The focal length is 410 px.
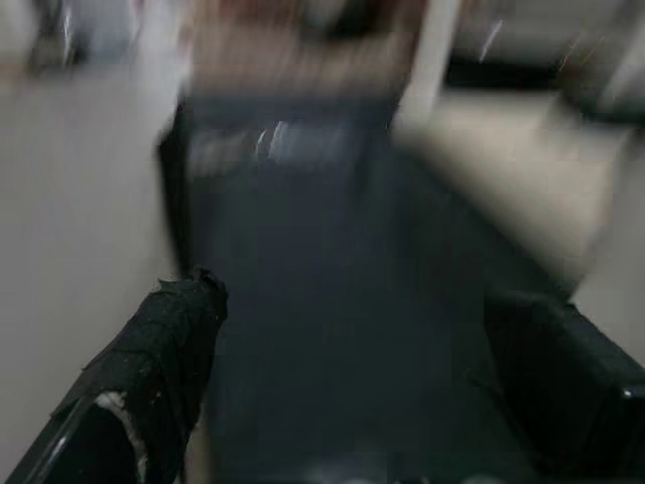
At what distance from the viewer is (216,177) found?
39.7cm

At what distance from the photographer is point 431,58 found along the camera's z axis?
0.496 meters

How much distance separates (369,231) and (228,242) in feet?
0.396

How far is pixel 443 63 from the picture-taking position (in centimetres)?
50.3

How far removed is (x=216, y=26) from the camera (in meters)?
0.912

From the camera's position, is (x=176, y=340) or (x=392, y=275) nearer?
(x=176, y=340)

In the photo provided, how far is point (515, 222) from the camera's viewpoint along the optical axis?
38.5cm

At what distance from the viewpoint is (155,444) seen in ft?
0.220

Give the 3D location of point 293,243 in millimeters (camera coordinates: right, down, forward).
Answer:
(-24, 2, 329)

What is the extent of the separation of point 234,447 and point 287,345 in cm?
6.7

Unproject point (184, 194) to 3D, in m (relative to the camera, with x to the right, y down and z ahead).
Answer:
(-0.127, -0.042, 0.373)

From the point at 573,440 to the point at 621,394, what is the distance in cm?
1.3

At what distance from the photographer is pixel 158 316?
0.248 ft

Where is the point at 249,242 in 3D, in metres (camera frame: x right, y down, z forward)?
(-0.059, 0.001, 0.322)

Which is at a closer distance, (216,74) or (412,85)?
(412,85)

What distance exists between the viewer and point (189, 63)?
91.3cm

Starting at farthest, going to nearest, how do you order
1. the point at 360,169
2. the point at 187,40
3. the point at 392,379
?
the point at 187,40 → the point at 360,169 → the point at 392,379

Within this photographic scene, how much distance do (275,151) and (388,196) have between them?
0.460 feet

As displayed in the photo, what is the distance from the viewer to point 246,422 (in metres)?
0.206

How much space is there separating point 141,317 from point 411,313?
0.231 m

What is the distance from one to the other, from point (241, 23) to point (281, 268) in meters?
0.807

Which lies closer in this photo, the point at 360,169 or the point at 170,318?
the point at 170,318

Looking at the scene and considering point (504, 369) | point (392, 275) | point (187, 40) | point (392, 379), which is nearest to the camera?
point (504, 369)
